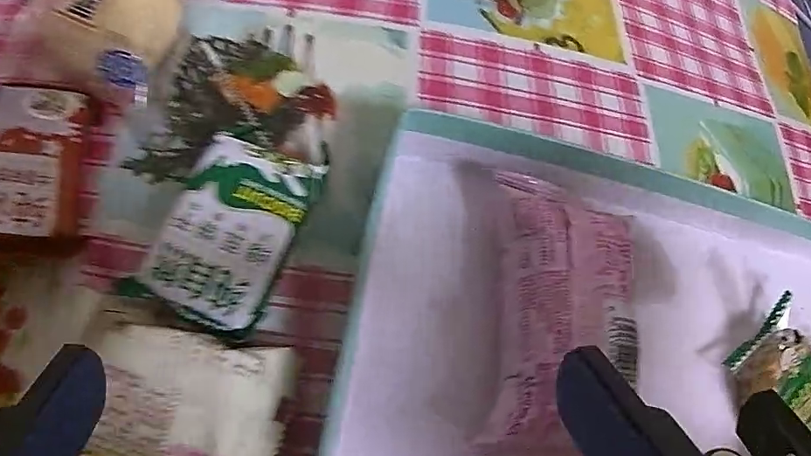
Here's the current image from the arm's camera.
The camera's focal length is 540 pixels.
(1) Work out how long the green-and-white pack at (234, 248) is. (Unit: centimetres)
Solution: roughly 6.4 cm
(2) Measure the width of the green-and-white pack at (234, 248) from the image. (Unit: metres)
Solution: roughly 0.041 m
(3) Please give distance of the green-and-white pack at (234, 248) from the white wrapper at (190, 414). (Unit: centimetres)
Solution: roughly 5.5 cm
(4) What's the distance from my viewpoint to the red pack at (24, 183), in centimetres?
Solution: roughly 16.9 cm
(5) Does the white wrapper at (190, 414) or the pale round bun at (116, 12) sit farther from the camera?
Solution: the pale round bun
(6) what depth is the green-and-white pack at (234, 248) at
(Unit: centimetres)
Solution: roughly 17.0 cm
